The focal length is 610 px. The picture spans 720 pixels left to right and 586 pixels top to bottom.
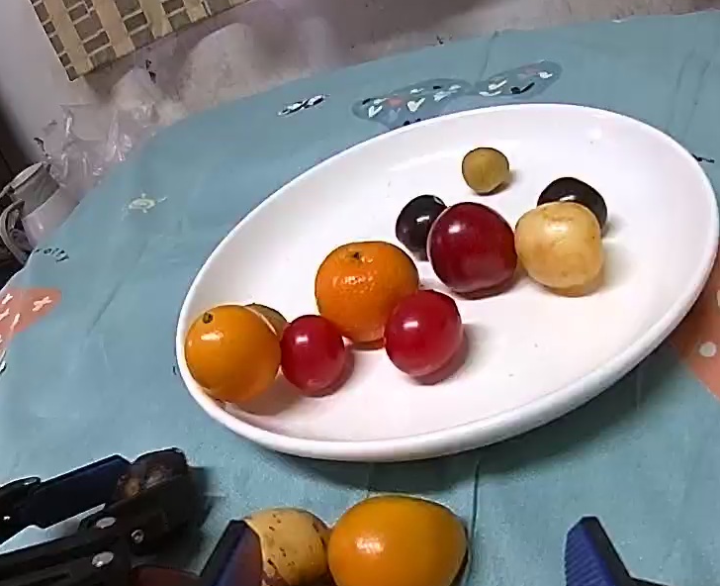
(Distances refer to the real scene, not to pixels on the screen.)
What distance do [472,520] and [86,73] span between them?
1370 mm

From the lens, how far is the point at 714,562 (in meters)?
0.139

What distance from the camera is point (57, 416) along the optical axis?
13.29 inches

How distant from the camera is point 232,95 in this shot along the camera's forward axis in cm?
125.6

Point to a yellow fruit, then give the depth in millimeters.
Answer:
[288, 542], 170 millimeters

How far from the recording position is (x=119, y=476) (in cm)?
24.6

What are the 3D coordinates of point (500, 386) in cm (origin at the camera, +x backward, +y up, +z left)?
(-22.3, -3.5, -5.3)

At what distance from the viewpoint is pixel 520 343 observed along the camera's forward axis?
23.6 cm

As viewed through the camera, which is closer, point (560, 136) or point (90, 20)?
point (560, 136)

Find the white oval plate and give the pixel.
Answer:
(624, 325)

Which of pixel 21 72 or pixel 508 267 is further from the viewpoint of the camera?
pixel 21 72

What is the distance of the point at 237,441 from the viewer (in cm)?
26.1

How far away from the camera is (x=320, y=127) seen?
511 mm

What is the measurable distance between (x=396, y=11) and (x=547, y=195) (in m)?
0.895

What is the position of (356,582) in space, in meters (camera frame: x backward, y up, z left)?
(-0.159, -0.082, 0.002)

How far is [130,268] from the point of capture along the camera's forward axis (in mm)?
450

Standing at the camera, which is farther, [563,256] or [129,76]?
[129,76]

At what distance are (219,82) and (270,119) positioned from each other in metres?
0.734

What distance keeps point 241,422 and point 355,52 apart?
1023 millimetres
